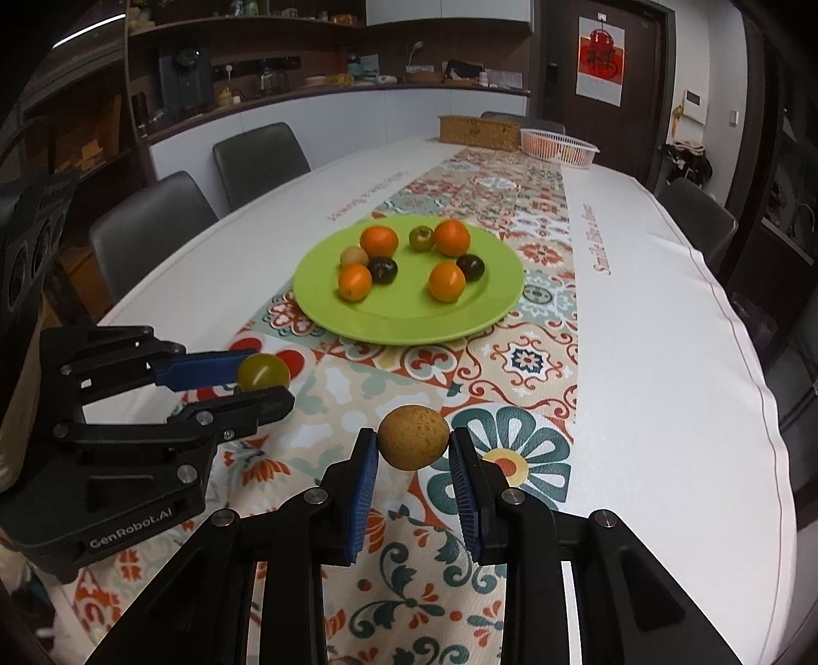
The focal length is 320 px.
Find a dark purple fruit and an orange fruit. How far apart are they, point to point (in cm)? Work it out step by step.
Dark purple fruit: at (473, 266), depth ~ 27.6 cm
Orange fruit: at (447, 280), depth ~ 25.6 cm
Gap across the image ~ 3.2 cm
Depth gap = 27.6 - 25.6 = 2.0 cm
Straight-line distance = sqrt(gap across the image**2 + depth gap**2) = sqrt(3.2**2 + 2.0**2) = 3.8 cm
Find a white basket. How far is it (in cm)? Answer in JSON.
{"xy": [549, 146], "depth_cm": 73.3}
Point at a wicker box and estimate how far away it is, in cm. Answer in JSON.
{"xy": [464, 130], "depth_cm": 81.8}
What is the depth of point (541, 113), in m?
1.572
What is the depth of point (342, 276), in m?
0.262
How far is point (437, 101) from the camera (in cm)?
147.4
